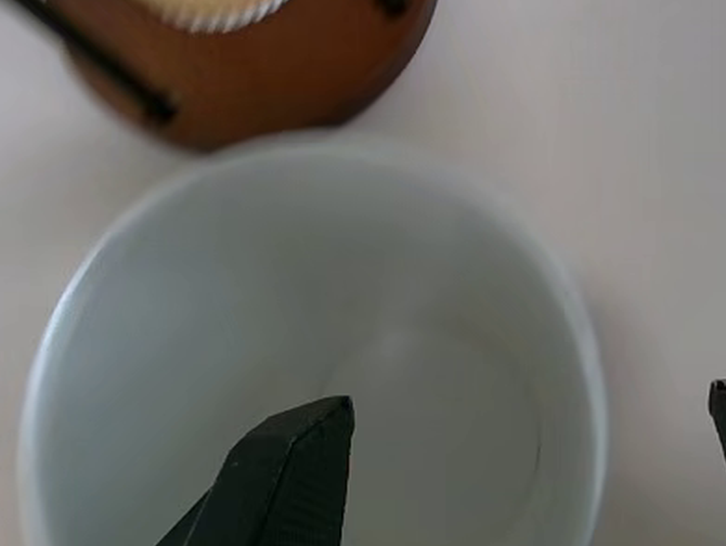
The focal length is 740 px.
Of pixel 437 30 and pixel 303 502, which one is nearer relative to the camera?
pixel 303 502

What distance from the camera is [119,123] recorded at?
20.6 cm

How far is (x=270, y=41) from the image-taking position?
188mm

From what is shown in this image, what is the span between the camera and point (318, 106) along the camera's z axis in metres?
0.181

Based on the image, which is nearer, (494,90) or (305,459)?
(305,459)

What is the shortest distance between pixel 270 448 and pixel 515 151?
11.8cm

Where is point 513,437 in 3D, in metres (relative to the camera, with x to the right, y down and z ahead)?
(0.032, 0.035, 0.153)

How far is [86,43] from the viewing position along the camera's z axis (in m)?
0.174

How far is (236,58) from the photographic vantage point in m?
0.189

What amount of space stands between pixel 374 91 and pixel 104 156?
75 mm

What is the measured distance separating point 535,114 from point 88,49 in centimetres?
10.4

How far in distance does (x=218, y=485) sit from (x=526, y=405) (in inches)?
3.73

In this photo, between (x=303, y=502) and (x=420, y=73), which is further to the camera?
(x=420, y=73)

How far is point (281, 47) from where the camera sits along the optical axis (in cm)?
18.7

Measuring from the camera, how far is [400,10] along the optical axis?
0.179 m

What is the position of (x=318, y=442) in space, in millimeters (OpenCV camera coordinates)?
(-5, 20, 87)

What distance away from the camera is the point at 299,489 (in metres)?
0.078

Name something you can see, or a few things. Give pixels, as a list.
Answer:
- cup (427, 433)
